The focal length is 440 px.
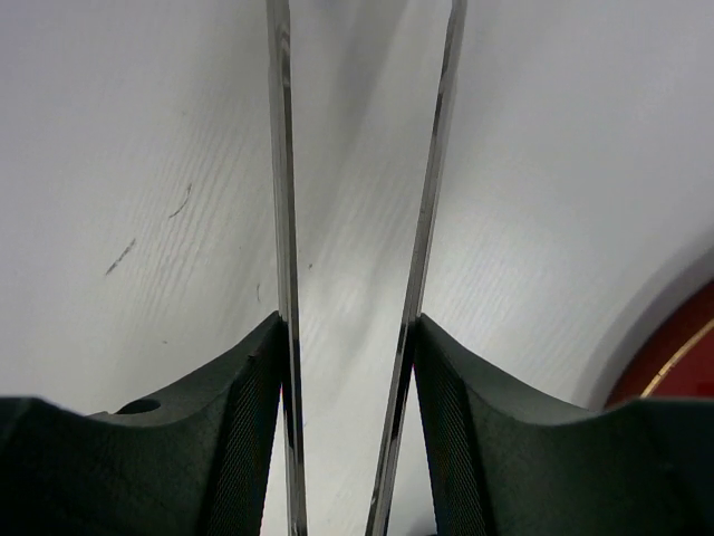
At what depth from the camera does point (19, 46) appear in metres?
0.168

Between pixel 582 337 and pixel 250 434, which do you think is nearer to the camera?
pixel 250 434

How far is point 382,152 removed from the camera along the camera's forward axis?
0.608 feet

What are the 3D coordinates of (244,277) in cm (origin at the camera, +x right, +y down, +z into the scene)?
(-5.3, 0.3, 20.4)

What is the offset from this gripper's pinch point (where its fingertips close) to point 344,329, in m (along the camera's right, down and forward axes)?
(-0.003, 0.011, 0.065)

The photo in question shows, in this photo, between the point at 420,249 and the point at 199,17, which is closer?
the point at 199,17

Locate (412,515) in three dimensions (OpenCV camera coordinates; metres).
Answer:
(0.032, 0.146, 0.260)

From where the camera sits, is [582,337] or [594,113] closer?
[594,113]

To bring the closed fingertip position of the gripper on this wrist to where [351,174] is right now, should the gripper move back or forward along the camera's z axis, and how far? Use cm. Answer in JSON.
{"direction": "forward", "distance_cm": 3.9}

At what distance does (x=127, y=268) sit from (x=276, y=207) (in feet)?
0.249

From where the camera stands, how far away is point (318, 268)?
0.203m

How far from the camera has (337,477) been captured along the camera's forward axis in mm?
248

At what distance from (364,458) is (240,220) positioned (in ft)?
0.482

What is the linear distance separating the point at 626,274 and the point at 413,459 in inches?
5.80

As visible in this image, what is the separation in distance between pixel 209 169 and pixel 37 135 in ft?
0.233

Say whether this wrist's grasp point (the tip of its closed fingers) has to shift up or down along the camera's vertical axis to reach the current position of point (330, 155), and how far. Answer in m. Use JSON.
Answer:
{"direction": "up", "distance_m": 0.067}

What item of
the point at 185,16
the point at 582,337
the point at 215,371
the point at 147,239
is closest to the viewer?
the point at 215,371

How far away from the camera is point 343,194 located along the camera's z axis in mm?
191

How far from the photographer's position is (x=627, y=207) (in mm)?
197

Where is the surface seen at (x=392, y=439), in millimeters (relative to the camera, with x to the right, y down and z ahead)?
(19, 92, 239)

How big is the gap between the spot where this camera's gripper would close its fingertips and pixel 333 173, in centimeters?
7.2

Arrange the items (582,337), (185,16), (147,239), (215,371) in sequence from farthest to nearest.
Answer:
(582,337)
(147,239)
(185,16)
(215,371)

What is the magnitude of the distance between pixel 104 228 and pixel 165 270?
0.032 metres

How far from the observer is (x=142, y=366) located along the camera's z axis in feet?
0.722

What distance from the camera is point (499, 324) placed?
216 millimetres

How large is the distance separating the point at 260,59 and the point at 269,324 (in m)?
0.108

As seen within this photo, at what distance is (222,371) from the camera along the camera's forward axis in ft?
0.308
